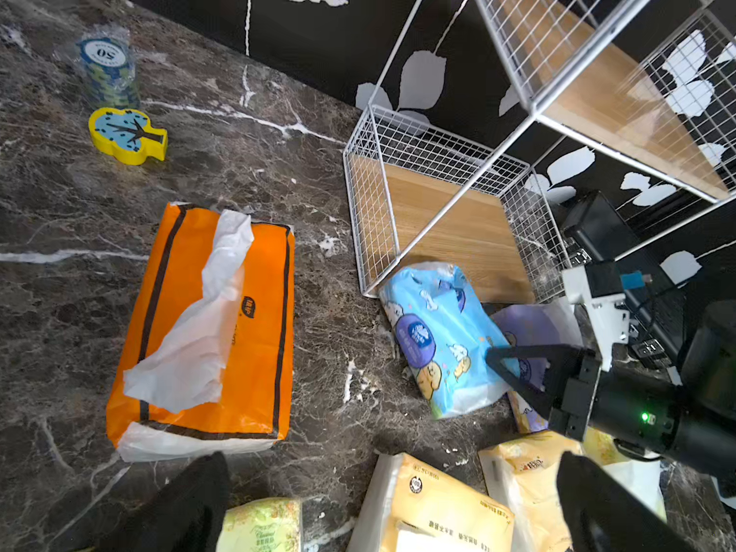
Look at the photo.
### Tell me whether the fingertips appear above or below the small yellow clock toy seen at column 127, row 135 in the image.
below

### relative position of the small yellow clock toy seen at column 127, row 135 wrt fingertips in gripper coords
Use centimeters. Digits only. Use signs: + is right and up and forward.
-24.3, +6.7, +25.7

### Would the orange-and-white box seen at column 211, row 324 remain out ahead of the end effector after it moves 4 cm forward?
yes

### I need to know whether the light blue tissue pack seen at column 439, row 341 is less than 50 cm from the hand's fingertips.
yes

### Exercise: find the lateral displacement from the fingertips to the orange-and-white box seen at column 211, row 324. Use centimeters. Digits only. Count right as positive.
-10.9

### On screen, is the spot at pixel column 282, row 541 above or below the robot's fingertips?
below

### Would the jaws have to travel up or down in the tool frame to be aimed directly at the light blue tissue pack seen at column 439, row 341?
down

